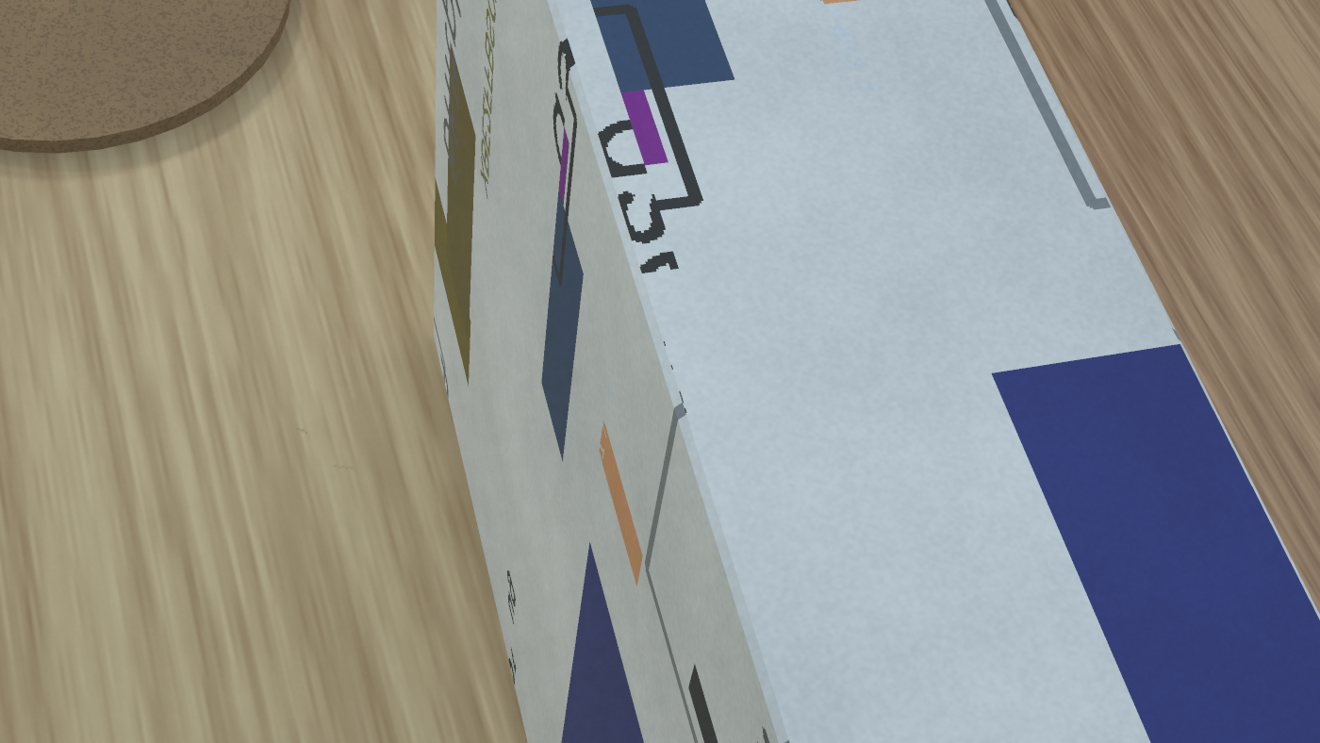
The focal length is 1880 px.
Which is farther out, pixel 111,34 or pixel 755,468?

That would be pixel 111,34.

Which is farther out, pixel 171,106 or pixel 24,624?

That would be pixel 171,106.

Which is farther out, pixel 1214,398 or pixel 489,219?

That would be pixel 1214,398.

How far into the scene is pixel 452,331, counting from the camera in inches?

I'd estimate 14 inches.

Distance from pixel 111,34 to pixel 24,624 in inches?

Around 6 inches.

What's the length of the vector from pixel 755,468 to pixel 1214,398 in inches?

They're about 47 inches apart.

